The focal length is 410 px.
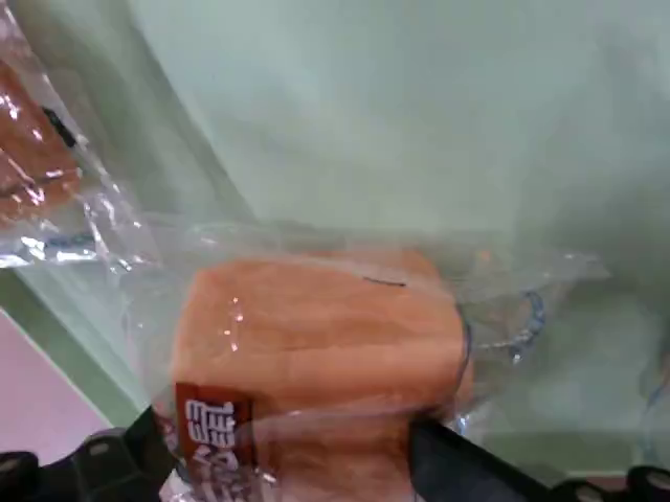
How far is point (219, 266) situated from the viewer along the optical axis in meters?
0.12

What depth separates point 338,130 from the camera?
110mm

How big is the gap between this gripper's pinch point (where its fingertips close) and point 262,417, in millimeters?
49

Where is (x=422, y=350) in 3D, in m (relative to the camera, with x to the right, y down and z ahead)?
(0.022, 0.025, 0.106)

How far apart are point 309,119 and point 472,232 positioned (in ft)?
0.18

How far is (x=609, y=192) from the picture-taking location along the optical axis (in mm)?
102

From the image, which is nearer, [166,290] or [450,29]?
[450,29]

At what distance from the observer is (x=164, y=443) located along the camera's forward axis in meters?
0.11

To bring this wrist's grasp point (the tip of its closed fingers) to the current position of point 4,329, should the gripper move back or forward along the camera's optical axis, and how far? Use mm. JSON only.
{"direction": "forward", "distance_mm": 45}

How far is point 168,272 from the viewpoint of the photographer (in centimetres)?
15.2

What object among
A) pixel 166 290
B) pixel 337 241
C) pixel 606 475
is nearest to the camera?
pixel 606 475

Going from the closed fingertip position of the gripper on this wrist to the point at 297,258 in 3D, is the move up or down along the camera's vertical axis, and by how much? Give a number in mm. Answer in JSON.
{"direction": "up", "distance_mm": 50}

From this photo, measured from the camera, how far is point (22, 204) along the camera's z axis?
132 millimetres

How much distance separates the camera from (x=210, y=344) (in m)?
0.11

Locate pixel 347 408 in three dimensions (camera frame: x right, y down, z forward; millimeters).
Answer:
(3, 41, 109)

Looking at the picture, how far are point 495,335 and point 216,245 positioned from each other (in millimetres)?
98

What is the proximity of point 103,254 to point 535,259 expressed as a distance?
15.1 centimetres

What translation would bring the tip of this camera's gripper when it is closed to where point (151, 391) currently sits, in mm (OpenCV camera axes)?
(-84, 16, 44)

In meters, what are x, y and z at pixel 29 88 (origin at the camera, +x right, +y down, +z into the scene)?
(-0.091, -0.050, 0.119)

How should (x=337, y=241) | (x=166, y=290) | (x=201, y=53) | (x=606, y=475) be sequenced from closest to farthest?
(x=606, y=475), (x=201, y=53), (x=337, y=241), (x=166, y=290)

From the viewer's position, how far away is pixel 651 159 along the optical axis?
0.314 ft

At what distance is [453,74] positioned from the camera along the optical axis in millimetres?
97

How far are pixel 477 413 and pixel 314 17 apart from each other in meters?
0.14

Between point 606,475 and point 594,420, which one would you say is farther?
point 594,420

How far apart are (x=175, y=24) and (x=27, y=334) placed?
155mm

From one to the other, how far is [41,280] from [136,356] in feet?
0.17

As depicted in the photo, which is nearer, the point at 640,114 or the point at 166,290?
the point at 640,114
